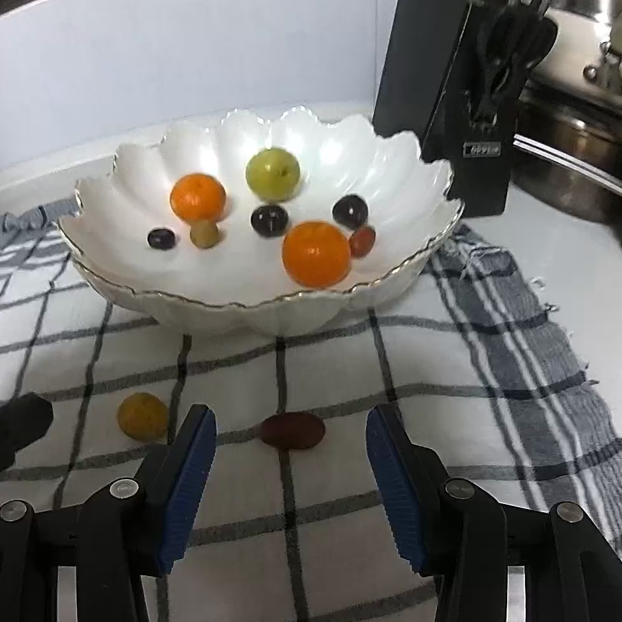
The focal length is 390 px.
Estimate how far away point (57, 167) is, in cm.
38.3
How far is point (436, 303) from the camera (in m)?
0.26
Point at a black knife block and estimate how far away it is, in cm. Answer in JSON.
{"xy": [432, 77], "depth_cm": 26.4}
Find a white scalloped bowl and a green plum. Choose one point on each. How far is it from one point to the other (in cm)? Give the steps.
White scalloped bowl: at (233, 284), depth ≈ 27.2 cm
Green plum: at (272, 169), depth ≈ 32.0 cm
Difference across the image ≈ 10.4 cm
Depth difference = 32.0 − 27.2 = 4.8 cm
Distance = √(difference across the image² + depth difference²) = √(10.4² + 4.8²) = 11.5 cm
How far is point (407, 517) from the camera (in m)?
0.07
